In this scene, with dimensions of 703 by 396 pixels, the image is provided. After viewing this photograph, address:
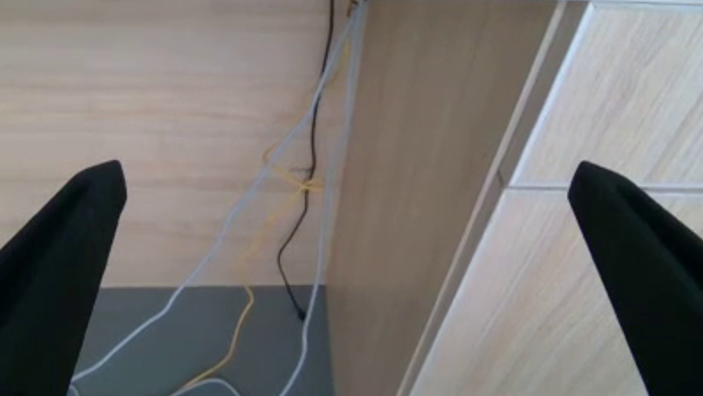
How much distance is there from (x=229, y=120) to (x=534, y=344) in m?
0.564

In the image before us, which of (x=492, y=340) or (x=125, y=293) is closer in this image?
(x=492, y=340)

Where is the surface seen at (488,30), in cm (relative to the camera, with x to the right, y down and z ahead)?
(9.3, -11.2, 39.9)

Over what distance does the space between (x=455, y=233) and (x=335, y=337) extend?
0.638 metres

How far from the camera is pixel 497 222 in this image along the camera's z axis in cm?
40.4

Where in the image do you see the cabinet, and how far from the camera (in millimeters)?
(663, 104), 337 millimeters

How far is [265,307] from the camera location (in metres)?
1.162

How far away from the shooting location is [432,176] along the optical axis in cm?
51.5

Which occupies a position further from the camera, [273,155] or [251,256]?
[251,256]

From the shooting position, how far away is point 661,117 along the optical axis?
13.49 inches

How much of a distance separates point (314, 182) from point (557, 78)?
0.682m

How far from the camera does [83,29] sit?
752 millimetres

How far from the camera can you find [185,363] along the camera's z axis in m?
1.084

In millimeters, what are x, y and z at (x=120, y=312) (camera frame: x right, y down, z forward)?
(-463, 232, 1133)

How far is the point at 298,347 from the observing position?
1117mm

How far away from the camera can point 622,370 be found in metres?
0.553

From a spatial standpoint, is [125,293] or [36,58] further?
[125,293]

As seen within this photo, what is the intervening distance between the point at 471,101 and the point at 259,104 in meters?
0.501
